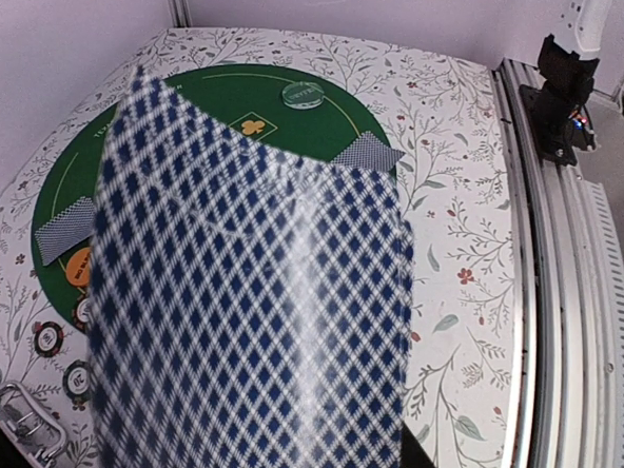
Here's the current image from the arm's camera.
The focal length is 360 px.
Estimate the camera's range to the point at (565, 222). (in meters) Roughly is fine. about 0.37 meters
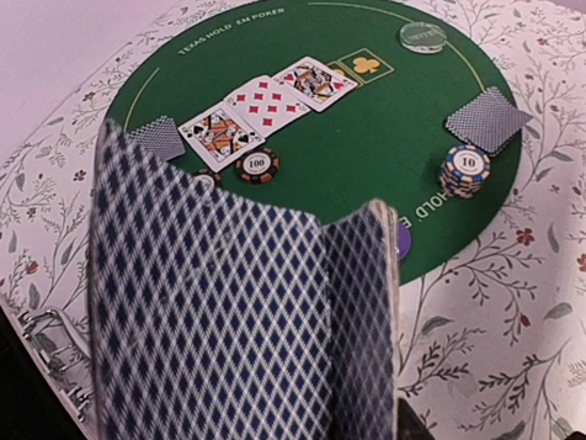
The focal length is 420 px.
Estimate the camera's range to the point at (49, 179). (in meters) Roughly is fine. about 0.43 meters
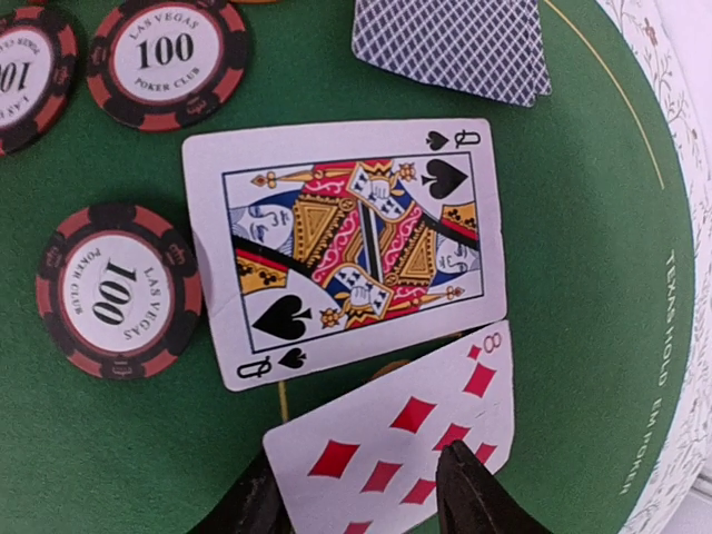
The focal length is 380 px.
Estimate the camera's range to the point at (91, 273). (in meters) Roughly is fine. about 0.07 meters
